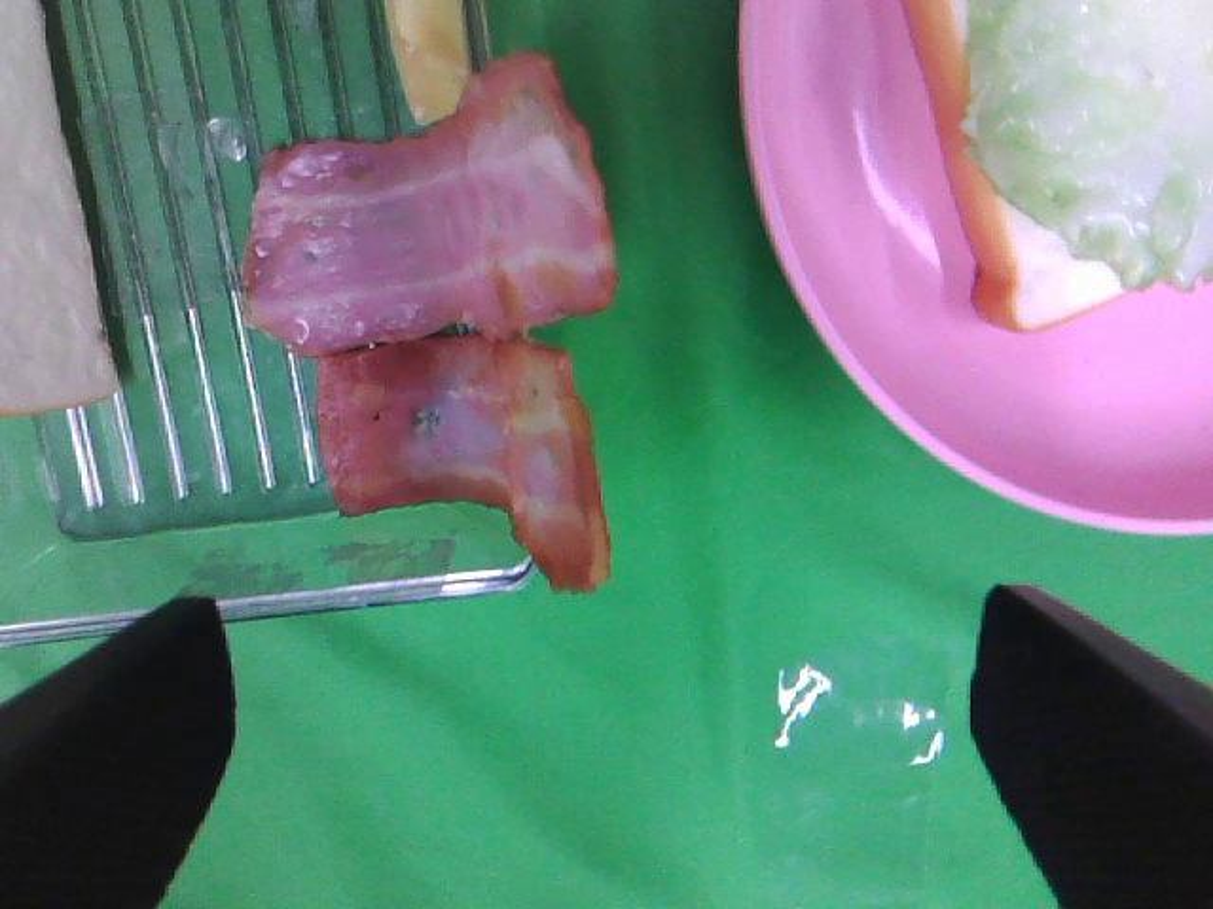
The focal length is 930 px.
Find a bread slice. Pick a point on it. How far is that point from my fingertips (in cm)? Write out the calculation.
Where the fingertips would meet: at (602, 658), depth ≈ 12.1 cm
Bread slice: at (1030, 285), depth ≈ 21.3 cm
Ahead = object depth − fingertip depth = 21.3 − 12.1 = 9.2 cm
Right of the fingertips ≈ 9.7 cm
Down from the fingertips ≈ -6.1 cm
Total distance = √(ahead² + right² + down²) = √(9.2² + 9.7² + (-6.1)²) = 14.7 cm
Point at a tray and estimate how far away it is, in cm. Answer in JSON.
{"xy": [182, 483], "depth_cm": 23.8}
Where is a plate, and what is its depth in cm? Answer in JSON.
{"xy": [1081, 417], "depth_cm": 23.3}
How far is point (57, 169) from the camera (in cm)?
21.2
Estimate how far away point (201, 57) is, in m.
0.22
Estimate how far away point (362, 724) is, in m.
0.25
